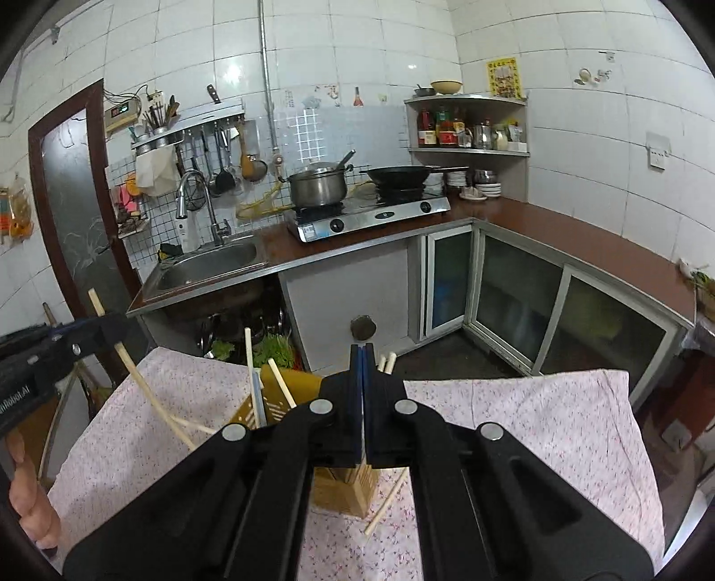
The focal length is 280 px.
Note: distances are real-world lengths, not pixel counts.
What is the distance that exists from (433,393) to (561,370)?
3.135 ft

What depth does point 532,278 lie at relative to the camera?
3.351 ft

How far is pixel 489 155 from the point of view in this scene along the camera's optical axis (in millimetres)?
1528

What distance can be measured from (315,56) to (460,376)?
189.3cm

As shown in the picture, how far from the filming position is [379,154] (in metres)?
1.514

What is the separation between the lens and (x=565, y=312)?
857 mm

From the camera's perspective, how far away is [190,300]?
2.983 feet

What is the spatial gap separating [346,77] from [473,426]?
1651 millimetres

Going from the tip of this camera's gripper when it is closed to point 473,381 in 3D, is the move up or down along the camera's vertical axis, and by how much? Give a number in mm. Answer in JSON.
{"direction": "down", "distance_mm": 125}

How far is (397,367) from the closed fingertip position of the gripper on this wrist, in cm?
138.1

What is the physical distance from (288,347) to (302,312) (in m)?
0.190

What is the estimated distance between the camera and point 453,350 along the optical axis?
148.9 centimetres

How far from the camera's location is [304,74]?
113.9cm

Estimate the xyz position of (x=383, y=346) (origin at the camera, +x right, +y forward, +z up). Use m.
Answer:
(0.134, 1.411, -0.322)

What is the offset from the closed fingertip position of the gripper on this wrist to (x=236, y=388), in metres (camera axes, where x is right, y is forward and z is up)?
(-0.223, 0.319, -0.155)

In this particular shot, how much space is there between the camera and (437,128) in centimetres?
142.2

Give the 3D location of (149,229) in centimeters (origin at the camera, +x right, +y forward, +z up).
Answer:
(-110.4, 114.1, 29.3)

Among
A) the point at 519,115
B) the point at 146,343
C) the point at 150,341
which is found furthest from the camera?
the point at 146,343

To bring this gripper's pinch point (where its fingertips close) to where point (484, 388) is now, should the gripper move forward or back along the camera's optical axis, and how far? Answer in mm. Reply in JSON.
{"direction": "forward", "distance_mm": 263}

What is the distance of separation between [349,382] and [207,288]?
909mm

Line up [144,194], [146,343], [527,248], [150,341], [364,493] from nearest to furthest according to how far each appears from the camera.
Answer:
[364,493], [150,341], [527,248], [144,194], [146,343]

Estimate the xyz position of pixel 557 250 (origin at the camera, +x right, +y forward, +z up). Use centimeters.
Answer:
(74.3, 82.2, 12.6)

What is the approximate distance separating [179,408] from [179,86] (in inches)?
56.96

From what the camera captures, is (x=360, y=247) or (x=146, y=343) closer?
(x=360, y=247)

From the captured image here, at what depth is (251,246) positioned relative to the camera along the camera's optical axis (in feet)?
3.789

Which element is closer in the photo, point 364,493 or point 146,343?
point 364,493

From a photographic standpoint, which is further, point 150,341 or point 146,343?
point 146,343
